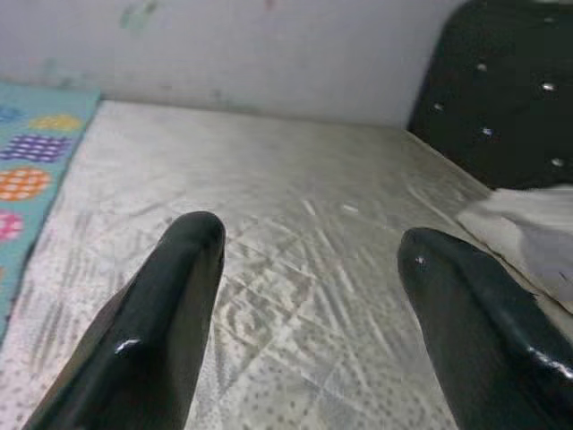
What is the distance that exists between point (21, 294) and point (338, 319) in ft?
1.505

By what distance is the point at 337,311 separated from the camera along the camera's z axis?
59.4 cm

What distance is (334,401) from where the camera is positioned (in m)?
0.461

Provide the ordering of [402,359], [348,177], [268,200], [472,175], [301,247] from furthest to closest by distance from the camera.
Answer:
[472,175]
[348,177]
[268,200]
[301,247]
[402,359]

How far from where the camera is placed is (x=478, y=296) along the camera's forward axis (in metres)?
0.069

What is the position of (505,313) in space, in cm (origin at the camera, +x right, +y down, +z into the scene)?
(3.8, 1.7, 6.4)

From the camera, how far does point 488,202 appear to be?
2.920 ft

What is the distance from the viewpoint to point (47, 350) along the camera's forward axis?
44.4cm

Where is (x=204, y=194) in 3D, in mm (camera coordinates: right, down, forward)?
(-191, -45, 812)

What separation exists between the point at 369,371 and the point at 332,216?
0.397 m

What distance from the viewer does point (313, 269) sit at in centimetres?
67.2

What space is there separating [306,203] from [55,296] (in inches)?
20.86

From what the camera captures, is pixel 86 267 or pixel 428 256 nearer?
pixel 428 256

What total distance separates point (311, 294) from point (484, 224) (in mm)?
512

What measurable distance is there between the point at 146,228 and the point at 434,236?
65.7cm

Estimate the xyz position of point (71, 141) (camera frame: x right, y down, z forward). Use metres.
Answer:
(-0.536, -0.181, 0.887)

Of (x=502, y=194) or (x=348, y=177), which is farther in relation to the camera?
(x=348, y=177)

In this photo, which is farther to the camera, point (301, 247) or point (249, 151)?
point (249, 151)

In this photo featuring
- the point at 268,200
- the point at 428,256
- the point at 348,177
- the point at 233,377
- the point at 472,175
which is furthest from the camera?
the point at 472,175

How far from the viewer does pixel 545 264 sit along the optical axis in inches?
29.24

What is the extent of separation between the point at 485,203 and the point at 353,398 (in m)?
0.638

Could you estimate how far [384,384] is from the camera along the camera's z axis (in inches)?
19.51

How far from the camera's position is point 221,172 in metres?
0.916
